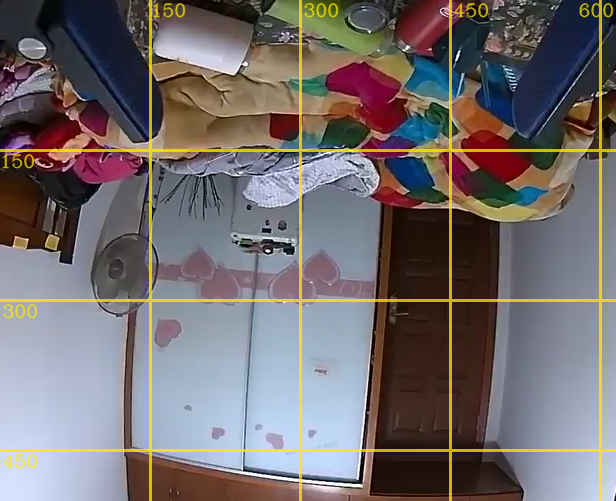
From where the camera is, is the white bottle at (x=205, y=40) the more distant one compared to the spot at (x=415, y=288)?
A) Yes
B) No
B)

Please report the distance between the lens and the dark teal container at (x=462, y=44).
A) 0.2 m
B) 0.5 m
B)

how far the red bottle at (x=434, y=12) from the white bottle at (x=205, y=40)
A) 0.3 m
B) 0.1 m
A)

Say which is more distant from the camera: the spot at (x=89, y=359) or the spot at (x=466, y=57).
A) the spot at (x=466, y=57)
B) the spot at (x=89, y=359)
B)

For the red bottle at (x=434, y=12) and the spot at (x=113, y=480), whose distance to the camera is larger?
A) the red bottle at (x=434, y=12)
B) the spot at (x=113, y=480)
B)

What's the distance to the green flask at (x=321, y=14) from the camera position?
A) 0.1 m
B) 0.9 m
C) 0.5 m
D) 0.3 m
C)

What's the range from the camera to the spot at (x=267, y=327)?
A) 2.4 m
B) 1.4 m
A)

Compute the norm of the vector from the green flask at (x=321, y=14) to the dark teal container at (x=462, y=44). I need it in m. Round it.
0.2 m

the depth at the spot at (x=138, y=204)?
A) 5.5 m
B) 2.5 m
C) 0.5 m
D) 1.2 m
B)

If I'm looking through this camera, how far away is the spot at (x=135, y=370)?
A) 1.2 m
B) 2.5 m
B)

